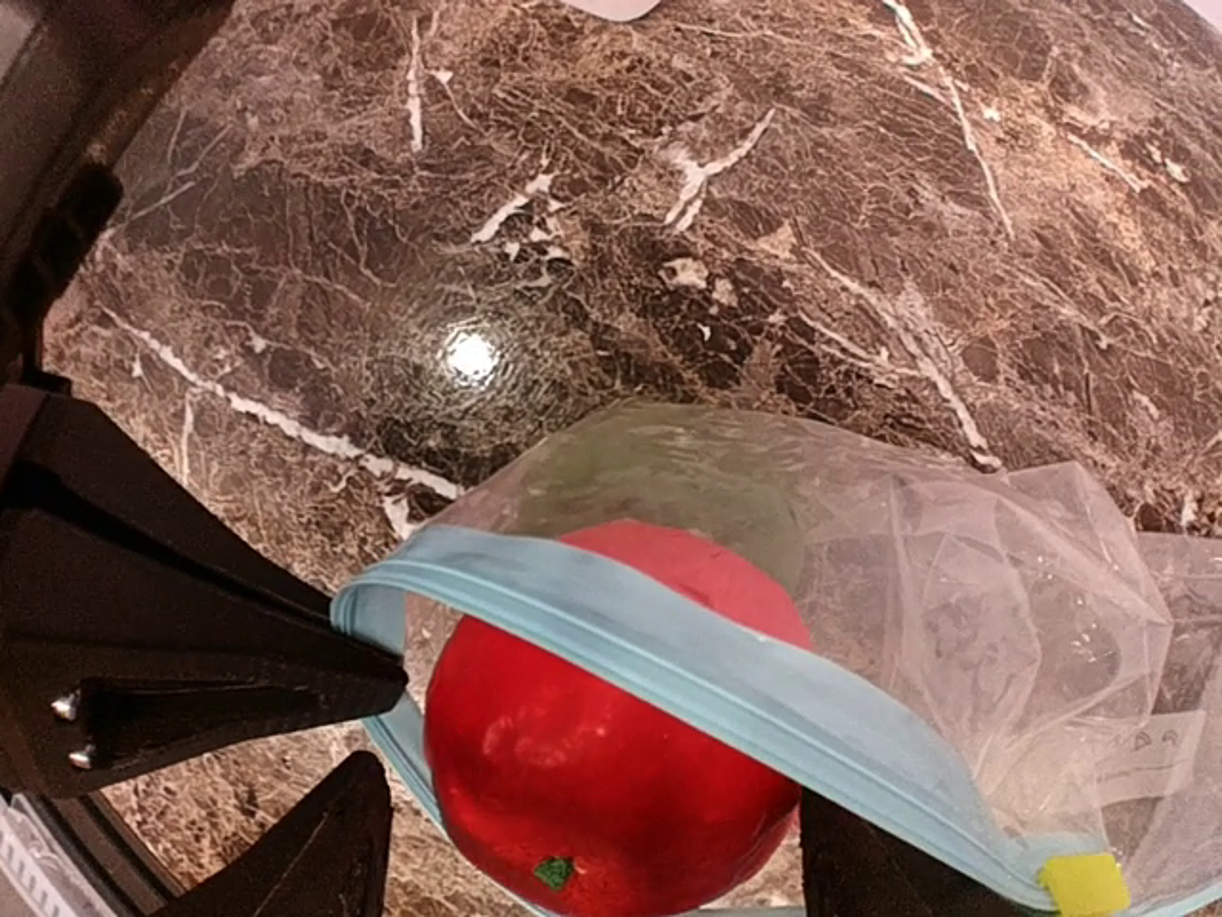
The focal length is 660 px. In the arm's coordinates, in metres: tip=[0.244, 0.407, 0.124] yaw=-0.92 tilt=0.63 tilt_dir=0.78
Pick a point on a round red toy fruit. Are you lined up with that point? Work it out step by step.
Round red toy fruit: pixel (600, 807)
Where the gripper would land if lowered vertically: (595, 792)
Gap right in the image: about 0.001 m
Gap up in the image: about -0.002 m
Image right, in the arm's axes = (cos(yaw), sin(yaw)) = (cos(-0.92), sin(-0.92)) = (0.606, -0.796)
Image up, in the arm's axes = (-sin(yaw), cos(yaw)) = (0.796, 0.606)
Move = gap right * image right + gap up * image up = 0.001 * (0.606, -0.796) + (-0.002) * (0.796, 0.606) = (-0.001, -0.002) m
Goal = tip + move = (0.244, 0.407) + (-0.001, -0.002) = (0.243, 0.405) m
Distance to move = sqrt((-0.001)^2 + (-0.002)^2) = 0.002 m
Lined up (within 0.02 m)? 0.002 < 0.02, so yes
